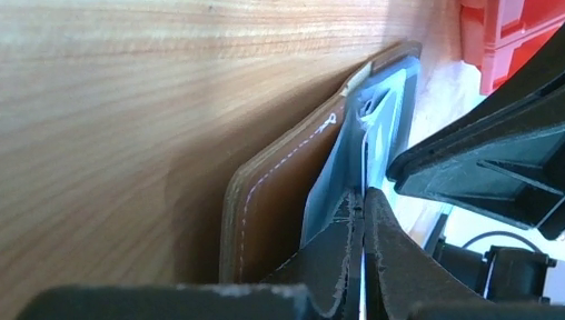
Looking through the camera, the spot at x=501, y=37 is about 302 mm away.
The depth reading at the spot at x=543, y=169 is 205 mm.
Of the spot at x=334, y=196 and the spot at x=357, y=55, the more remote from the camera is the spot at x=357, y=55.
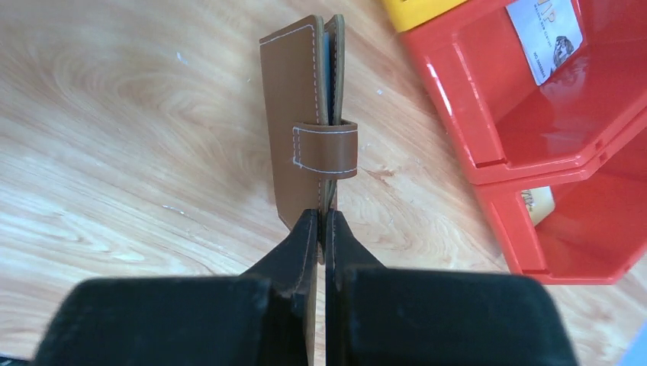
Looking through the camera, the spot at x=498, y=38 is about 245 mm away.
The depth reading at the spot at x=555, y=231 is 301 mm.
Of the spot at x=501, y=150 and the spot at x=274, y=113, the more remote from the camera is the spot at x=501, y=150.
